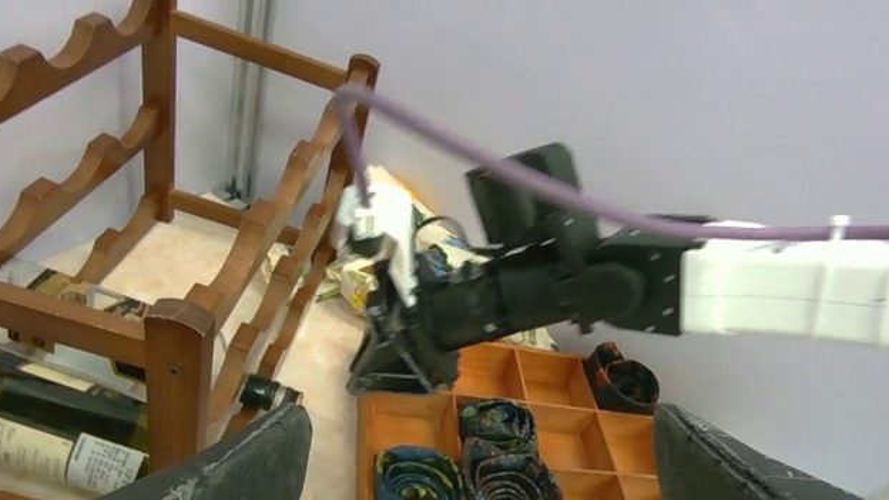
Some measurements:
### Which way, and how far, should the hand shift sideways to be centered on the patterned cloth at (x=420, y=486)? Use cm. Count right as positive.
-5.0

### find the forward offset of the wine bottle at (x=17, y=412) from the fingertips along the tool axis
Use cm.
16.1

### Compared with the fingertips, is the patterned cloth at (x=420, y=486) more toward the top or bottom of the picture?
bottom

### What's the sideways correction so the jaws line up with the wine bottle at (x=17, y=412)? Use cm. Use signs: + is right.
-33.3

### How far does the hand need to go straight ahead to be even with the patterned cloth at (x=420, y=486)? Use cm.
16.6

